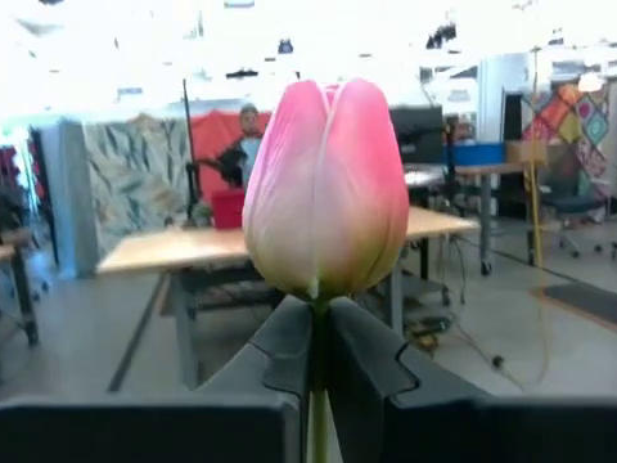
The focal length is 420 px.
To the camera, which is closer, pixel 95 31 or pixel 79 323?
pixel 79 323

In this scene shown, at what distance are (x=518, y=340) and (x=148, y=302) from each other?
9.583ft

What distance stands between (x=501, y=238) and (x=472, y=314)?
198.2cm

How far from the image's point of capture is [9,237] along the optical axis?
2.65 meters

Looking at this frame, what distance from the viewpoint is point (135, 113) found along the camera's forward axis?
14.537 feet

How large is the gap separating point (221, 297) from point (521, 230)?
121.58 inches

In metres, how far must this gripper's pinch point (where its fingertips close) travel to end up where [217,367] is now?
2.57

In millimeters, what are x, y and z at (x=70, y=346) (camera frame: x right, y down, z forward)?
(-1727, 833, 2875)

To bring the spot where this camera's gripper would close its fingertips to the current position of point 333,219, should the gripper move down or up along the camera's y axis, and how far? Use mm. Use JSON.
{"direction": "up", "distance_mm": 23}

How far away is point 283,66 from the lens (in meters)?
4.62

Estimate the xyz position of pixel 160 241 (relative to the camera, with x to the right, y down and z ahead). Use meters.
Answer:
(-0.808, 0.052, 2.209)

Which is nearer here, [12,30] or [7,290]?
[7,290]

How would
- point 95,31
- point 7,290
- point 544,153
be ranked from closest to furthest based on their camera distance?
1. point 7,290
2. point 544,153
3. point 95,31

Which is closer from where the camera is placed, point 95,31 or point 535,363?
point 535,363

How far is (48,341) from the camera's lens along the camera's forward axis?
296.3 centimetres

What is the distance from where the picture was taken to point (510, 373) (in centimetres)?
231.9

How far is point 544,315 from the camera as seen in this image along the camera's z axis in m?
2.99

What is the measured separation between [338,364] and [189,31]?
16.190ft

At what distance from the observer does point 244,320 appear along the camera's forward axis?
3.11 m

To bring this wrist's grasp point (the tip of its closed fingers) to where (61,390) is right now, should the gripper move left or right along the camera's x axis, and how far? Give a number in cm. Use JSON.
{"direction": "left", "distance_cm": 145.0}

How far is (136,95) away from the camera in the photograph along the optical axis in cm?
439.9

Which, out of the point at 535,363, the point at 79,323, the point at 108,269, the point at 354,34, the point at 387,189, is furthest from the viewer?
the point at 354,34

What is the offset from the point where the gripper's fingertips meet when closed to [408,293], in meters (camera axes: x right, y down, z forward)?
(0.743, 0.451, 3.090)

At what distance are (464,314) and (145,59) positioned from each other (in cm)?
395.9

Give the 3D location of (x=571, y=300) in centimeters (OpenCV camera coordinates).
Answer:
(195.0, 51.3, 321.7)

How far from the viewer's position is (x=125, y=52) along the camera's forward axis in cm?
428.1

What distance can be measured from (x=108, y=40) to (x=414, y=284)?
3905 millimetres
